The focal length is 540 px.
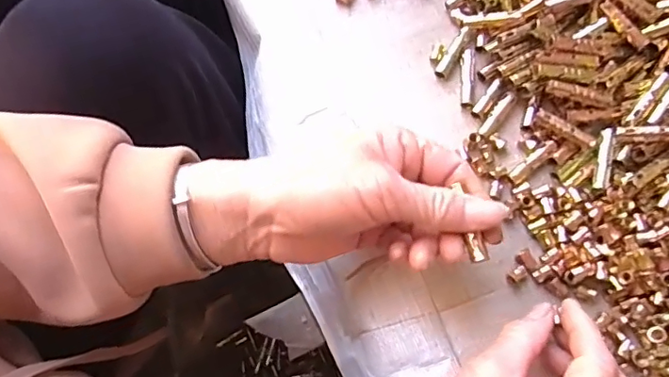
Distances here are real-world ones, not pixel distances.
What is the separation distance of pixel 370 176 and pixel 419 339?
11.5cm

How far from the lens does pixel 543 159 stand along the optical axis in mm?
339

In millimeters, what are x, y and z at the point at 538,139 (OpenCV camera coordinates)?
(130, -32, 345)

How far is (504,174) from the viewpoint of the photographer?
33.9 cm

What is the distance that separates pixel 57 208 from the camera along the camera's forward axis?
0.846ft

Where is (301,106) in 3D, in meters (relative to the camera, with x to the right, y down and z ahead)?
(-0.022, -0.055, 0.359)

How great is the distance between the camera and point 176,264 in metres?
0.285

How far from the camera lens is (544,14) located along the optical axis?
348 millimetres

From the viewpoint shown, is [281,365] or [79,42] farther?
[281,365]

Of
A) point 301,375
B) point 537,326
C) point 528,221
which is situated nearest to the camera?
point 537,326

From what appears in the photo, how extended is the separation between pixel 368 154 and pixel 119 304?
154 mm

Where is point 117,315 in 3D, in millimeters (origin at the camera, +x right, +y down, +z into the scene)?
(-116, 68, 290)

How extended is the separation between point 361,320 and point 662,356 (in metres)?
0.170

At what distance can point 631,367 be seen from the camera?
308 millimetres

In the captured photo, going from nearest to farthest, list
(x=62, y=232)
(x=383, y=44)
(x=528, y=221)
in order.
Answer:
(x=62, y=232) → (x=528, y=221) → (x=383, y=44)

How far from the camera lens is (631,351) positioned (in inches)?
12.10

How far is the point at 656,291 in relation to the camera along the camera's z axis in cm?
31.0

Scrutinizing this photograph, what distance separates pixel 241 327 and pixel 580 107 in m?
0.465

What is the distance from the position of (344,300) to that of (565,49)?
0.209 m

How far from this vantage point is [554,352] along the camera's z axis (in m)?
0.299

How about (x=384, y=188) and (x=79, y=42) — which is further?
(x=79, y=42)

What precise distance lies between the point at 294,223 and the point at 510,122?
0.555 feet

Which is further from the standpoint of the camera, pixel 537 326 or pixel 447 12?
pixel 447 12
